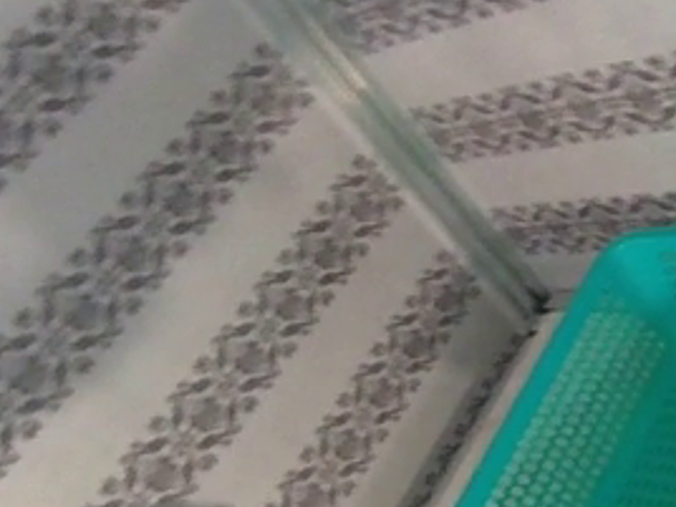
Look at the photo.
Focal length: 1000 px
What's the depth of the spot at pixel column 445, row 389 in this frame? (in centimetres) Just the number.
99.6
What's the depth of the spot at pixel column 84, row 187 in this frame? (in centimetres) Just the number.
80.0
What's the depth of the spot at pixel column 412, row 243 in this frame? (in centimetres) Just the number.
97.6
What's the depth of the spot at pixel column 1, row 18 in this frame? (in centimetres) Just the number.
76.8
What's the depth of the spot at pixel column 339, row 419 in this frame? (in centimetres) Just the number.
92.6
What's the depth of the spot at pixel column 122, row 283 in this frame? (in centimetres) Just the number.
81.5
